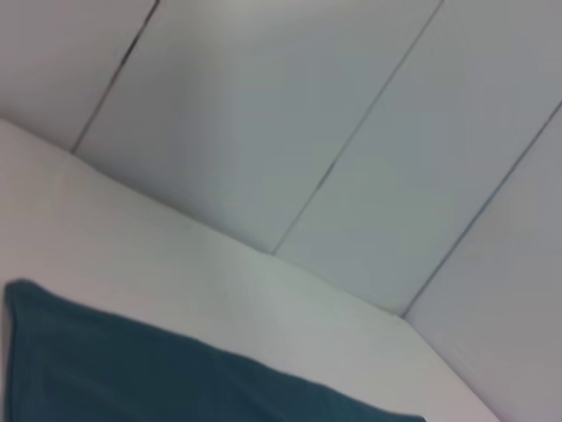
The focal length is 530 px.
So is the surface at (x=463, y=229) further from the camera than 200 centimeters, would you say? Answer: no
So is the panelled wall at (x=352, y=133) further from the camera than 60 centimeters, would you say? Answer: yes
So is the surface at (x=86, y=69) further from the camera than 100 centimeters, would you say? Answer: no
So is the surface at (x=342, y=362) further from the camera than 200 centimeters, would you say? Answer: no
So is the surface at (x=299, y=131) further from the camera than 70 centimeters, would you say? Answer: yes
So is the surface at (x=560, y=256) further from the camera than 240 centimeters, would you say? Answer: no
